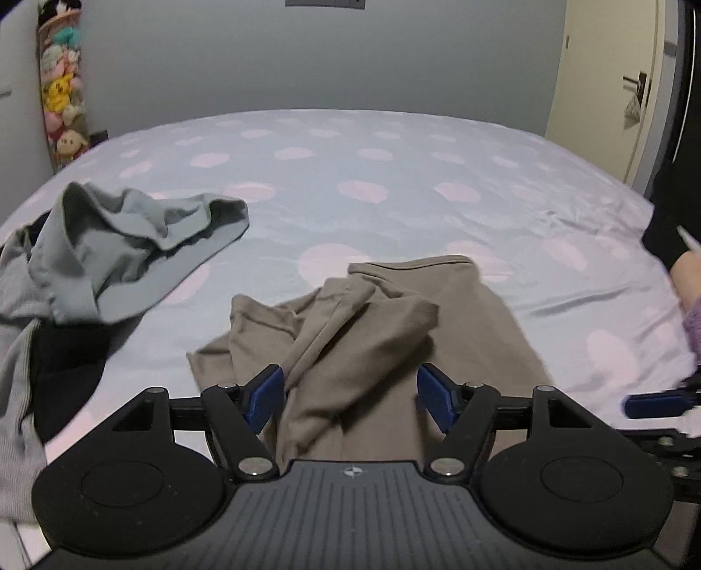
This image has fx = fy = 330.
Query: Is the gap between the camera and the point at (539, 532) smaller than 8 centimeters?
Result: yes
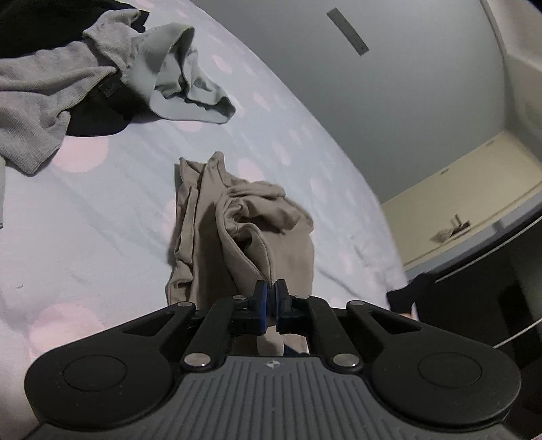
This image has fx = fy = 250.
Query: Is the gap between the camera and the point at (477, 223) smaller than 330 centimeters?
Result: yes
